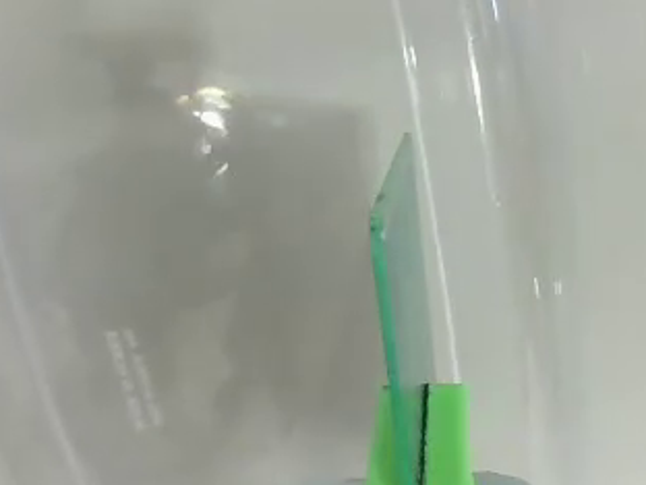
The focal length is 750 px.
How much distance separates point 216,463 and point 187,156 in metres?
0.09

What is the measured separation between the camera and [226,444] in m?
0.21

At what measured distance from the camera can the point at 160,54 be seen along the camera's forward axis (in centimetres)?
18.1

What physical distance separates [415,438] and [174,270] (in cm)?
8.7

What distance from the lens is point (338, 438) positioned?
219 millimetres

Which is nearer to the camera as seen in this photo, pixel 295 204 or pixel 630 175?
pixel 295 204

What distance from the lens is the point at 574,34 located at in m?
0.21

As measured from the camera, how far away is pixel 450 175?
207 millimetres

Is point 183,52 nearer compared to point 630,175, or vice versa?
point 183,52

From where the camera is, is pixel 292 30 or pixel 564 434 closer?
pixel 292 30

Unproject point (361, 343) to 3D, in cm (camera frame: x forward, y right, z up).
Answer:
(21.3, 1.1, -2.9)

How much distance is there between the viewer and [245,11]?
0.602ft

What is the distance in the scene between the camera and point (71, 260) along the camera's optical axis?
0.19 metres

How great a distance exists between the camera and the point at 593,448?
24.9cm

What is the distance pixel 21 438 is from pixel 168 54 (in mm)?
112

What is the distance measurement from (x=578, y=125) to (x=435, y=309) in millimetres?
71

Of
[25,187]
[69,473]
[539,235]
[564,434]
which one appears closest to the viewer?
[25,187]

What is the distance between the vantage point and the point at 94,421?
0.654 feet

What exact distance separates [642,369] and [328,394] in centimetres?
11.6

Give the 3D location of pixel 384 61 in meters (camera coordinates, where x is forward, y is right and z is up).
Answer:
(0.195, 0.016, 0.048)

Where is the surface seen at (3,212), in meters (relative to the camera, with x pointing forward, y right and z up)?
(0.181, -0.082, 0.007)

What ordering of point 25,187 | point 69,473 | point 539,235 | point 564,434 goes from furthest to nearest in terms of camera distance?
point 564,434 → point 539,235 → point 69,473 → point 25,187

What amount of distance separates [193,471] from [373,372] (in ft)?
0.20
